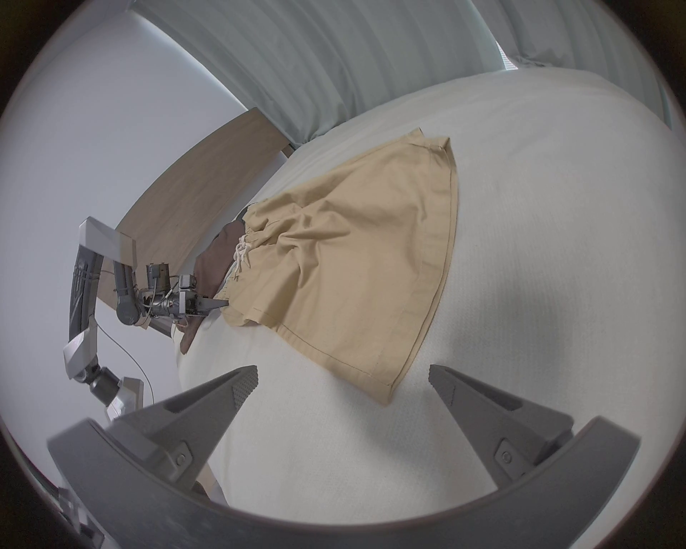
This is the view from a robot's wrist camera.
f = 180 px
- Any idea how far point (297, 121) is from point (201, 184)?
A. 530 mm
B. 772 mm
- B
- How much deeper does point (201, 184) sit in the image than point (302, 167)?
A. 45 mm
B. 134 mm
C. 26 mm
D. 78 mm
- B
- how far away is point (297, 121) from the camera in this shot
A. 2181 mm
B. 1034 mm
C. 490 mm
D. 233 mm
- B
